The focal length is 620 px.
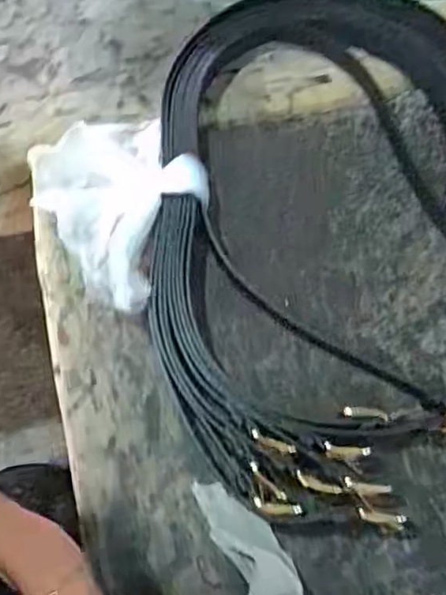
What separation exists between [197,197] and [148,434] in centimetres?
24.0

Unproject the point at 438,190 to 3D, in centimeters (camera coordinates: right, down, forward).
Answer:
(23.8, -11.8, 68.8)

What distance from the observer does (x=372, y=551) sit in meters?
0.532

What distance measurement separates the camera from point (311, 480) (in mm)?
530

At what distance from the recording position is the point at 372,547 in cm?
53.3

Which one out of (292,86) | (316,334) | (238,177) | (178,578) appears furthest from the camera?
(292,86)

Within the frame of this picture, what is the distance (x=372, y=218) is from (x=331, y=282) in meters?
0.093

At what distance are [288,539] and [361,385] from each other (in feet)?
0.517

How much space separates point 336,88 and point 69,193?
0.360 m

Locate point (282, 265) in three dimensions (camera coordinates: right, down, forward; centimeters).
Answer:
(6.2, -3.3, 64.0)

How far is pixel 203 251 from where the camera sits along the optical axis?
2.067 ft

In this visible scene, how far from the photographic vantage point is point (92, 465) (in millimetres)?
568

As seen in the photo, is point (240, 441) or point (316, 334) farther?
point (316, 334)

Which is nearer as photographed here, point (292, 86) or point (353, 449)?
point (353, 449)

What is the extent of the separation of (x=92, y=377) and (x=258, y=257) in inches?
8.09

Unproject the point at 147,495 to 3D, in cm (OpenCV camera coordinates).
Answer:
(-6.8, 17.9, 55.2)

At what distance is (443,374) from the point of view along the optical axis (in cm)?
59.7

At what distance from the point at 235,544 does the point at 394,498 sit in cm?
15.1

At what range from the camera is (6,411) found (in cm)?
142.3

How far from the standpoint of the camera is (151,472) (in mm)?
561

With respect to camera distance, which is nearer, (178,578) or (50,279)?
(178,578)

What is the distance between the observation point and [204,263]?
629mm

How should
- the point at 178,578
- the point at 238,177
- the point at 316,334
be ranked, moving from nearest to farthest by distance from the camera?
the point at 178,578, the point at 316,334, the point at 238,177
